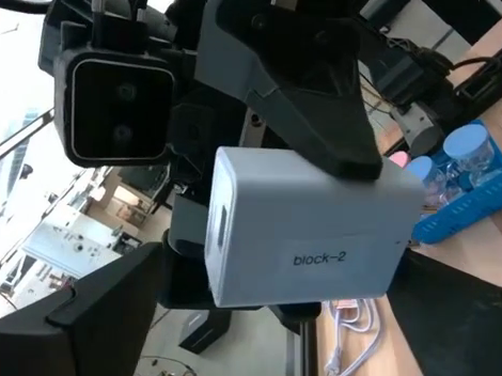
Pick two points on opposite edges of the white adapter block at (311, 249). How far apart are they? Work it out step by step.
True size ≈ 3.7 cm
Edge pixels: (309, 301), (316, 168)
Size in pixels = √((316 − 309)² + (301 − 168)²) = 133 px
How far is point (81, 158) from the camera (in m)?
0.148
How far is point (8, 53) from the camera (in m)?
3.623
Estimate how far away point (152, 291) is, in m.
0.098
